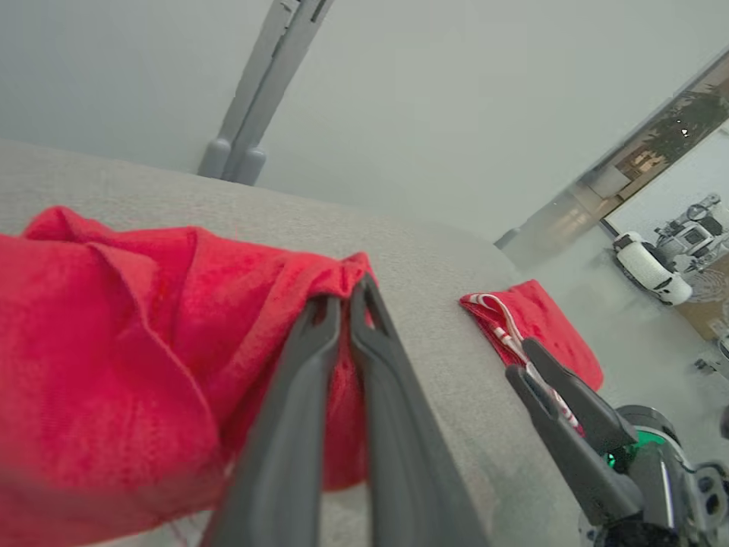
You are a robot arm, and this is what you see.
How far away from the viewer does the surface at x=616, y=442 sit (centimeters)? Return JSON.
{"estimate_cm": 22.5}
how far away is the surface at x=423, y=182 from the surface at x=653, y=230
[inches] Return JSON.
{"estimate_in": 130.9}
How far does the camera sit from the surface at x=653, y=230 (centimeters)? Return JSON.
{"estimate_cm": 328.4}
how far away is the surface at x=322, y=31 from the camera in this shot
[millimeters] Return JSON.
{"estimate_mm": 518}
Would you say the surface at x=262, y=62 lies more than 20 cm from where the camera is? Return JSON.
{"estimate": true}
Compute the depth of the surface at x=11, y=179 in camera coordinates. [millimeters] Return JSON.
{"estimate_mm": 201}
